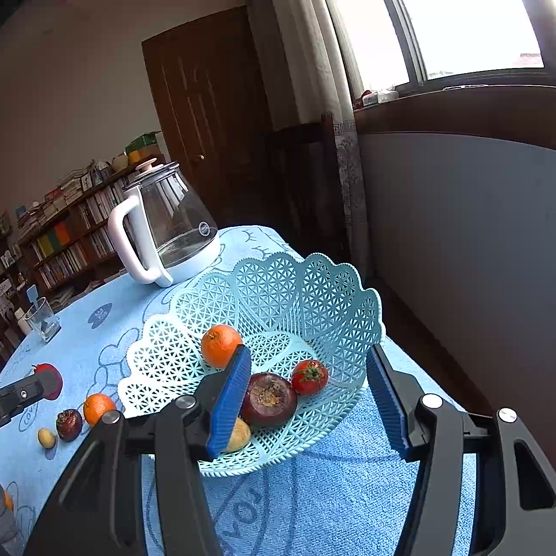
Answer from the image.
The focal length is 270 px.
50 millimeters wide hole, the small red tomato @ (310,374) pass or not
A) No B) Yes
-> B
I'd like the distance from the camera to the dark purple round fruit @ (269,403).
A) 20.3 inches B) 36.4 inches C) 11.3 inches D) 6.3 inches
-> D
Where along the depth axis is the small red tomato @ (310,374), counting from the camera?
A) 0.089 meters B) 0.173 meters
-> B
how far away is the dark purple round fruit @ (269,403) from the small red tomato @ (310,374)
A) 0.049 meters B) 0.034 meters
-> B
